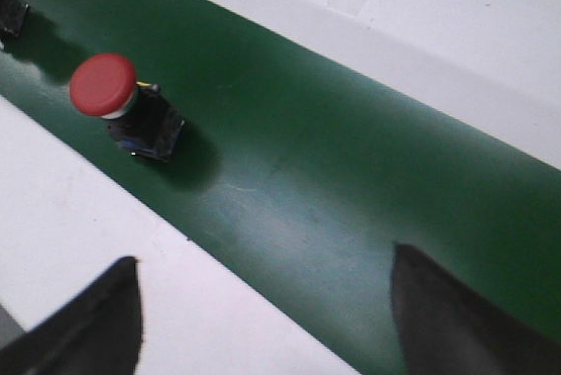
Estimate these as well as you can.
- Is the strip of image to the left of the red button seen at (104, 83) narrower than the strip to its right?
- yes
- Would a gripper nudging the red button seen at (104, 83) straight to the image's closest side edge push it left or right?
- left
